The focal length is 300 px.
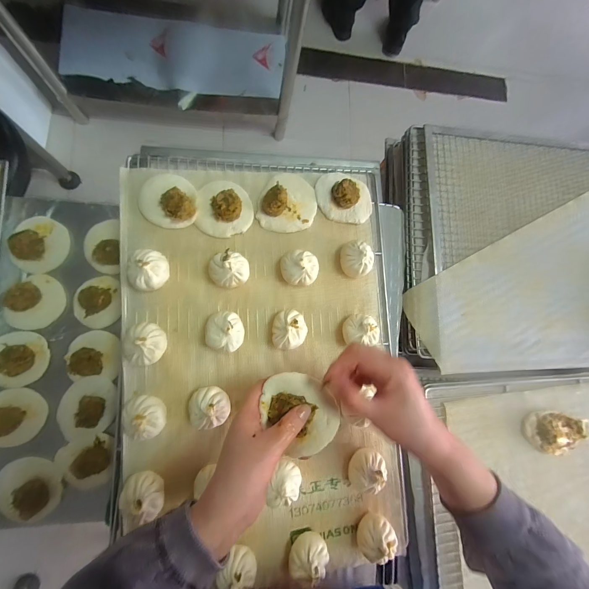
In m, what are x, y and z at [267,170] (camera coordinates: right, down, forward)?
(-0.043, -0.201, 0.484)

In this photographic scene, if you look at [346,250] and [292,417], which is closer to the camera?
[292,417]

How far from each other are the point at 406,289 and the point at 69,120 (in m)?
1.48

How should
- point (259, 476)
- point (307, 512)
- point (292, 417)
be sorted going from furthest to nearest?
point (307, 512)
point (292, 417)
point (259, 476)

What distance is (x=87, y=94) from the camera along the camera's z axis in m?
1.11

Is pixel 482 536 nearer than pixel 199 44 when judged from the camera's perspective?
Yes

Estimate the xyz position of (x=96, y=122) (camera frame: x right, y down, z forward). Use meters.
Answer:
(-0.829, -0.720, 1.246)

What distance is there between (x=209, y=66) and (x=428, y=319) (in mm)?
1339

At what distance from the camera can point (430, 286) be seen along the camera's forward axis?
1.580ft

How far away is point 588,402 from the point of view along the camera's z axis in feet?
1.71

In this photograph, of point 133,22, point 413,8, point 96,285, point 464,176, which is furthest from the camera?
point 413,8

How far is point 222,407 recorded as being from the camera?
0.39 meters

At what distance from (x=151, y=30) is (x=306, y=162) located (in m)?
1.19

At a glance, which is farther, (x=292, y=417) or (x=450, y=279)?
(x=450, y=279)

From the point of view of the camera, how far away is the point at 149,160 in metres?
0.45

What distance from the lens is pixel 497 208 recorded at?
51.5 centimetres

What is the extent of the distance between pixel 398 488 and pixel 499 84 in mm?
2095

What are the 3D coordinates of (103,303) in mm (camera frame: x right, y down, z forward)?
(-304, 14, 474)

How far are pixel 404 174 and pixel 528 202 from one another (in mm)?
223

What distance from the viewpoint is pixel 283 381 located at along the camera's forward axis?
1.068ft

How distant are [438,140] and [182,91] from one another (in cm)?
109.1

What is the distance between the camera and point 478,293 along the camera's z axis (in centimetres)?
47.6

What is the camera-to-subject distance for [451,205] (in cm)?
49.8
